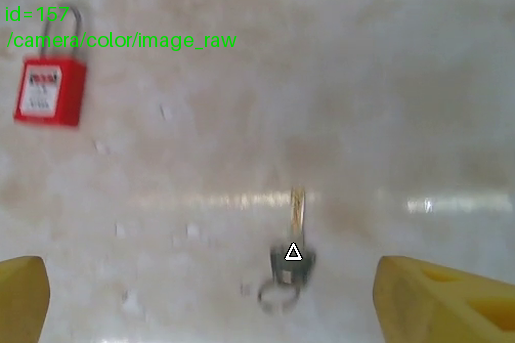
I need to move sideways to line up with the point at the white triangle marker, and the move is four centimetres right.
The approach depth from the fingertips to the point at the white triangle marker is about nine centimetres.
